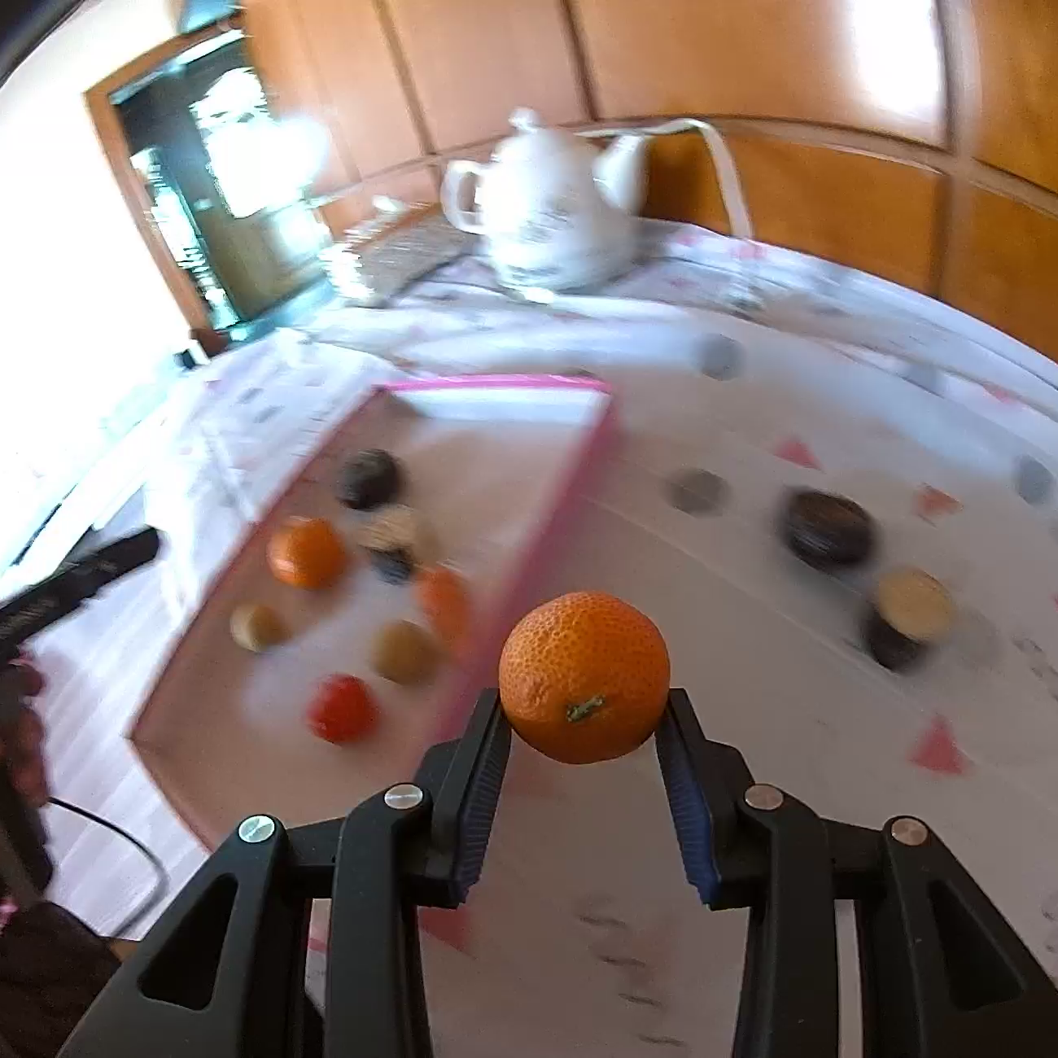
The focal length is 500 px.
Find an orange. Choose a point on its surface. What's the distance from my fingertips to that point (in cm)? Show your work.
Where the fingertips would meet: pixel (585, 705), depth: about 12.9 cm
Orange: pixel (585, 666), depth: about 10.1 cm
Ahead = object depth - fingertip depth = 10.1 - 12.9 = -2.8 cm
Right of the fingertips: about 0.0 cm
Down from the fingertips: about -1.6 cm
Straight-line distance = sqrt(ahead^2 + right^2 + down^2) = sqrt((-2.8)^2 + 0.0^2 + (-1.6)^2) = 3.2 cm
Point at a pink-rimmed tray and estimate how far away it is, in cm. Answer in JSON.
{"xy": [500, 456], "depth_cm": 28.8}
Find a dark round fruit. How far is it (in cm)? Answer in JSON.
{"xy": [829, 531], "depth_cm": 19.2}
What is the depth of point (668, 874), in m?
0.147
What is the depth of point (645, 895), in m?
0.144
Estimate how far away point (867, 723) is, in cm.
16.6
